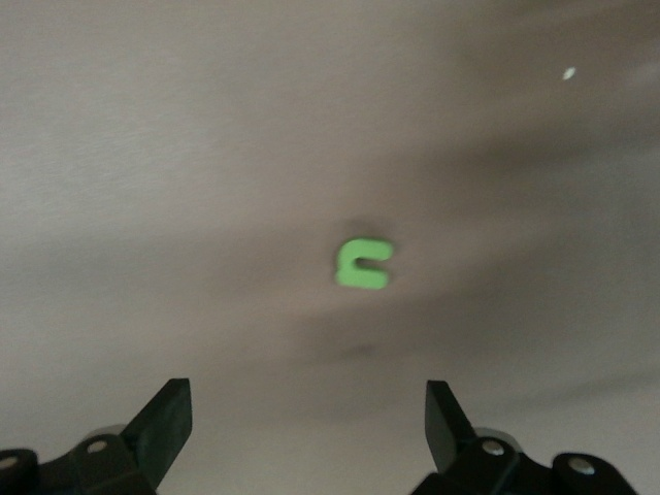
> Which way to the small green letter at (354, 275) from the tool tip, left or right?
Right.
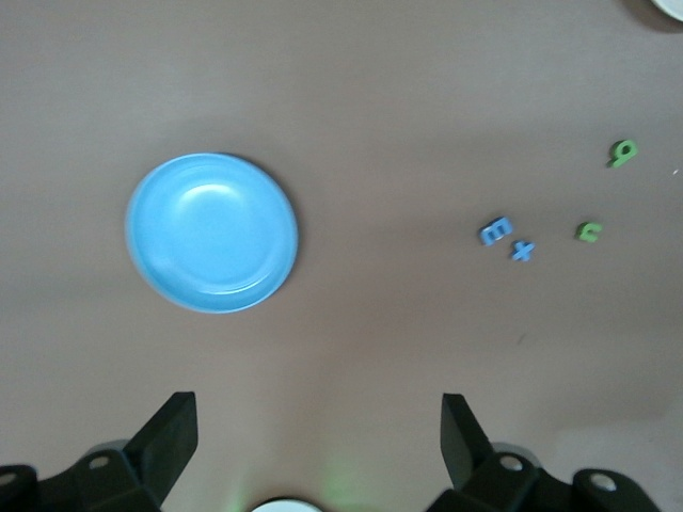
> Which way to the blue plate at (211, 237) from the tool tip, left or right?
Left.
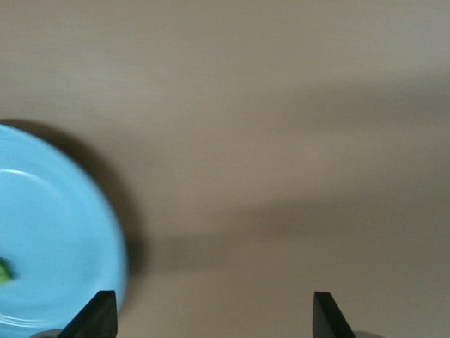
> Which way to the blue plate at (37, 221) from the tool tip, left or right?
Left.
